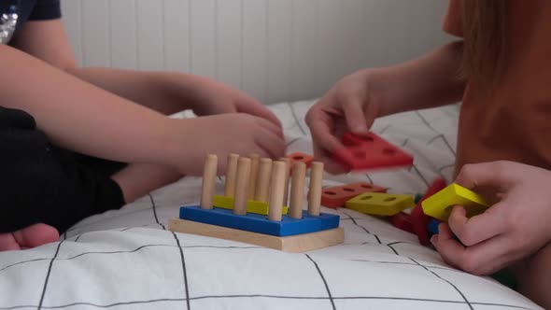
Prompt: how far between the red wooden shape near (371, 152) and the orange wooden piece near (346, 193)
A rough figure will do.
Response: 113 millimetres.

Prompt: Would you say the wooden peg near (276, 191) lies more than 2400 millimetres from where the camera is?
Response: No.

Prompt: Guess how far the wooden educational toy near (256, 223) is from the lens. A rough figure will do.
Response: 1026 millimetres.

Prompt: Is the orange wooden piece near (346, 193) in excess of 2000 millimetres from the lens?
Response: No.

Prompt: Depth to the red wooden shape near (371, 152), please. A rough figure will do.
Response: 1166 millimetres.

